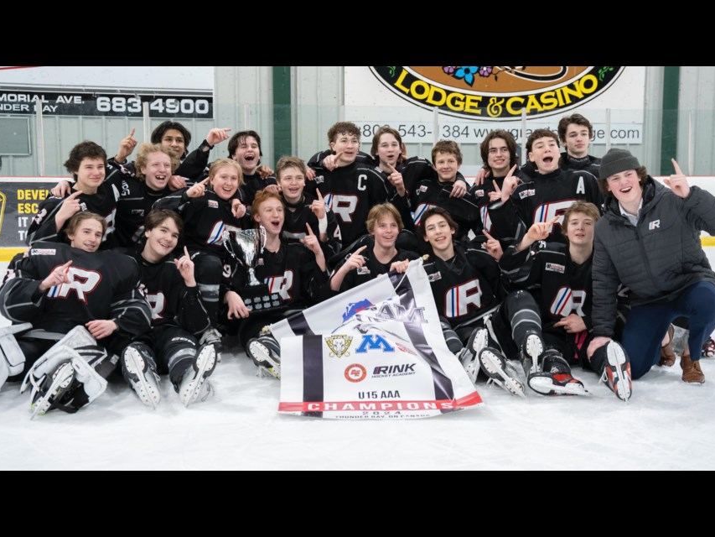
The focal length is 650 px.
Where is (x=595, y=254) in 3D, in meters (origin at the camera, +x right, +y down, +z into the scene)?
(1.04, -0.06, 2.81)

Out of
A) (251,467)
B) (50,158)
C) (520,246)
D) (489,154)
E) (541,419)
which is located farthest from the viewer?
(50,158)

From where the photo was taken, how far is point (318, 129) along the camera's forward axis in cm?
911

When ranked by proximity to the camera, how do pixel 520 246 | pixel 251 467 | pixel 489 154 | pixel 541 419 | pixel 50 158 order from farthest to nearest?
pixel 50 158
pixel 489 154
pixel 520 246
pixel 541 419
pixel 251 467

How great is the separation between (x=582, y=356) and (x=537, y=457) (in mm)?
1115

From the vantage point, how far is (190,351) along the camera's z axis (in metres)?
2.71

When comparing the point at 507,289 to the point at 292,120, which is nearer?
the point at 507,289

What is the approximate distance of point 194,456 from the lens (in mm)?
1973

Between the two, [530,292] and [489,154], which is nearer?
[530,292]

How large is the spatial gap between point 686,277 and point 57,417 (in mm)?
2539

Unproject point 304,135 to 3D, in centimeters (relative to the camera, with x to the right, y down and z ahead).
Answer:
(-73, -183, 896)

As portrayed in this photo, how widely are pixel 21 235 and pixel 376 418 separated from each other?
6.19 m

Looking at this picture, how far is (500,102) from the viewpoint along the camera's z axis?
10.7m

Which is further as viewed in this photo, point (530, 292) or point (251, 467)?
point (530, 292)

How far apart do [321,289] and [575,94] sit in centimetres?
888

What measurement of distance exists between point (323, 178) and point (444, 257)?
1161 mm

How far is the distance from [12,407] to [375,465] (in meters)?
1.47

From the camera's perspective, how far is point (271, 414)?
2385mm

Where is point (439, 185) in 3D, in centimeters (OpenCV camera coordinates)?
(50, -50, 391)

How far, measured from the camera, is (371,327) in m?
2.59

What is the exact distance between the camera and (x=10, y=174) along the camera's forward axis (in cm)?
882

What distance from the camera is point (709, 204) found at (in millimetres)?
2585

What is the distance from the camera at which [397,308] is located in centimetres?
288
